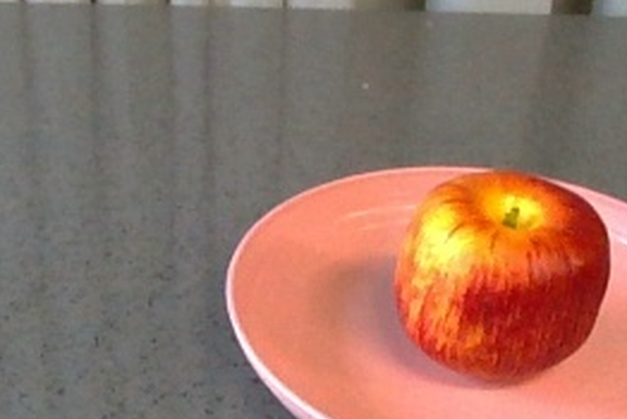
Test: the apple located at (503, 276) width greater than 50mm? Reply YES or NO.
YES
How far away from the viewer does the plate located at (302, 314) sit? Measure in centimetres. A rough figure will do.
37cm
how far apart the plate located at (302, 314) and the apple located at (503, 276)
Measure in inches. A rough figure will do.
4in
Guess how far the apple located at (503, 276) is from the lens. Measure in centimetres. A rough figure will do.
30cm
